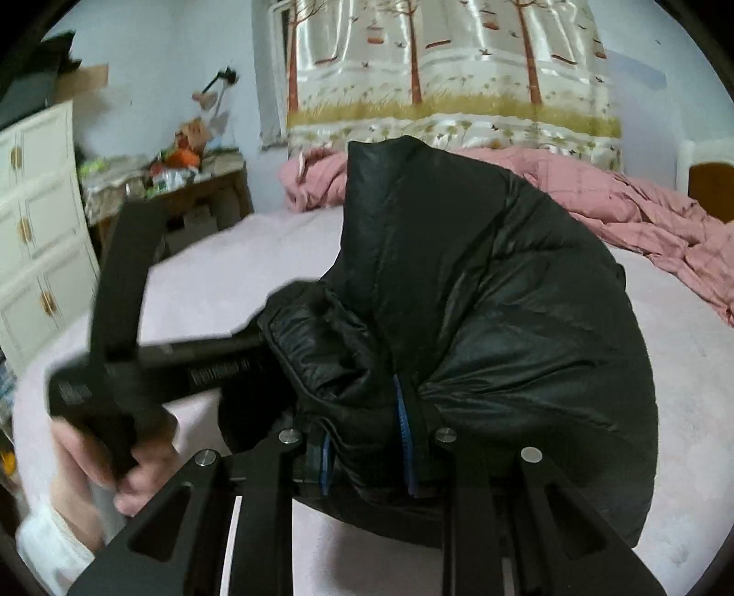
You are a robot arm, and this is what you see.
How far back from the lens is the surface at (x=165, y=114)? Answer in a sentence.
Answer:
The surface at (x=165, y=114) sits about 1164 mm away.
Tell me how far into the scene the printed curtain located at (x=458, y=83) sits, measured from the camera. Tell me briefly.
Answer:
Around 778 mm.
How do the surface at (x=415, y=207) and the cluttered side table located at (x=183, y=184) compare, which is closer to the camera? Answer in a sentence.
Answer:
I'd say the surface at (x=415, y=207).
